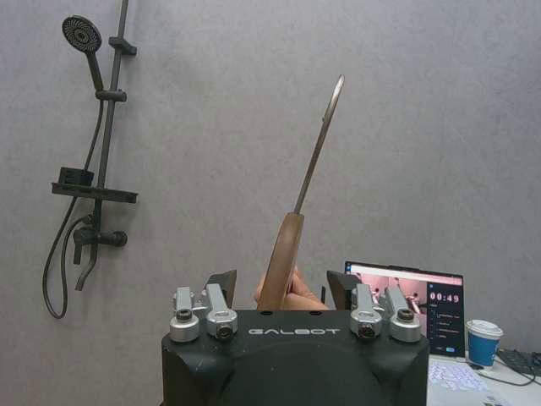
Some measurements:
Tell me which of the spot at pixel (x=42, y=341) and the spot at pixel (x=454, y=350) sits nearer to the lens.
The spot at pixel (x=454, y=350).
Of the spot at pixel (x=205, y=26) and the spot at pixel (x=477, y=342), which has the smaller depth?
The spot at pixel (x=477, y=342).
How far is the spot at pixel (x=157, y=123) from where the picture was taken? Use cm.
125 cm.
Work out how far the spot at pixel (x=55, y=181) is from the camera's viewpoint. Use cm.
130 cm.
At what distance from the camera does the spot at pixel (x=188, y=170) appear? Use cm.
123 cm.
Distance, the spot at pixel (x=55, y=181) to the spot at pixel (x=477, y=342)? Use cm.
155 cm.
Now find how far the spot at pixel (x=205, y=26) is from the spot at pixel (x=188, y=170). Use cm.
54 cm.
